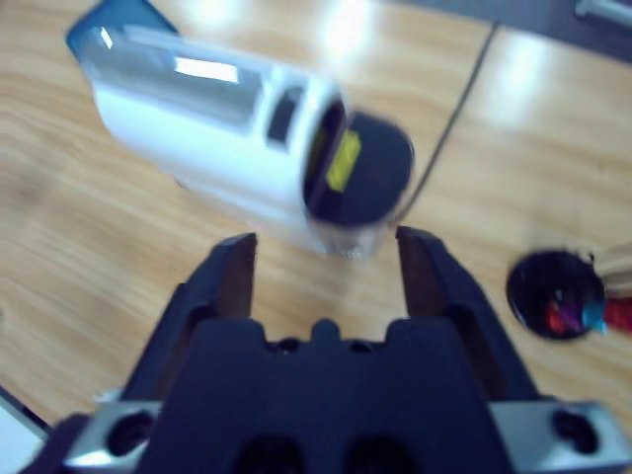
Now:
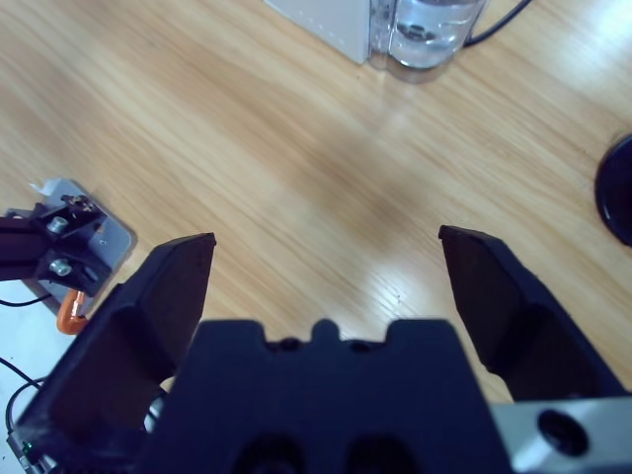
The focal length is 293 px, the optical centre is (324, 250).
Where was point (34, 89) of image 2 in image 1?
[82, 316]
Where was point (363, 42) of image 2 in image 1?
[322, 250]
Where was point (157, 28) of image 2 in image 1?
[176, 256]
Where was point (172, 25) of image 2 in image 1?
[186, 253]
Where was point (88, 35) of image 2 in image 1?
[122, 269]
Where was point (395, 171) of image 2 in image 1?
[367, 322]
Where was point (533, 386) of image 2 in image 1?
on the gripper
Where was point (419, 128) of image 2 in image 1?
[374, 289]
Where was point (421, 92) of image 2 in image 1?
[368, 264]
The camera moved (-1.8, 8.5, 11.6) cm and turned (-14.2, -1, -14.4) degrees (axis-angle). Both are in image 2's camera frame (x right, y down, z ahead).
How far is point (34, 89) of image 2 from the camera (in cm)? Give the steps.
Same point in image 1: (82, 316)
Lens distortion: too large to triangulate
Estimated depth ≈ 32.2 cm
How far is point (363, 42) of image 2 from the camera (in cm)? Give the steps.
Same point in image 1: (322, 250)
Lens distortion: small
Without the rotation = (322, 250) rotated by (14.2, 1, 14.4) degrees = (336, 177)
Shift in y = 177 - 42 = 135 px
Pixels from centre = 177 - 250 = -73 px
Depth = (focal length * move down - pixels from centre * move ahead) / shift = (293 * 8.5 - (-73) * 11.6) / 135 = (2490.5 - (-846.8)) / 135 = 3337.3 / 135 = 24.7 cm
